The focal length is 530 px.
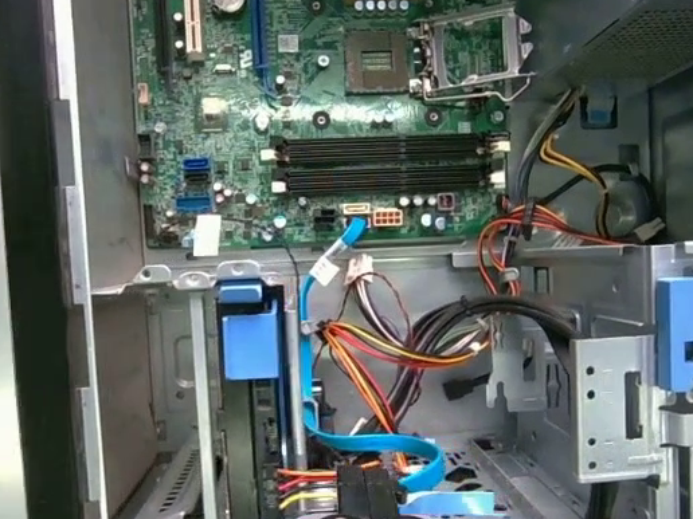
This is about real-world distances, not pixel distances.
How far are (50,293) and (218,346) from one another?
6.5cm

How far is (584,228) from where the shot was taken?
380mm

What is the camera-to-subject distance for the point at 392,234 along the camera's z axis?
359 mm

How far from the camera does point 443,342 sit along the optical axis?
0.356 metres

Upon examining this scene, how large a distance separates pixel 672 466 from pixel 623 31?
20.3 centimetres

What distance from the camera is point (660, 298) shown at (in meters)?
0.218

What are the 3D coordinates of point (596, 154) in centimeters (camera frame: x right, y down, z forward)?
(17.7, -7.4, 38.1)

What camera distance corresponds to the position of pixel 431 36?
35.5cm

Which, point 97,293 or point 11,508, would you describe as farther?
point 11,508

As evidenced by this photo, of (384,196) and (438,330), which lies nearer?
(438,330)

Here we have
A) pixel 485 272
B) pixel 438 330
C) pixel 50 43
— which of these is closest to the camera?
pixel 50 43

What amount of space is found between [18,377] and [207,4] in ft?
0.866

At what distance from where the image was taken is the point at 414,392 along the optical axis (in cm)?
31.3

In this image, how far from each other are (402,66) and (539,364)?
0.211 metres

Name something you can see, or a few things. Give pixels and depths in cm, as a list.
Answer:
- motherboard (347, 89): 35.4 cm

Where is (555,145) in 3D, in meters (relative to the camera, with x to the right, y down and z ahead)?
(0.146, -0.080, 0.379)

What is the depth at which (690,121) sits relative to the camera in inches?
13.60

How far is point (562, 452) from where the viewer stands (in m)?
0.304
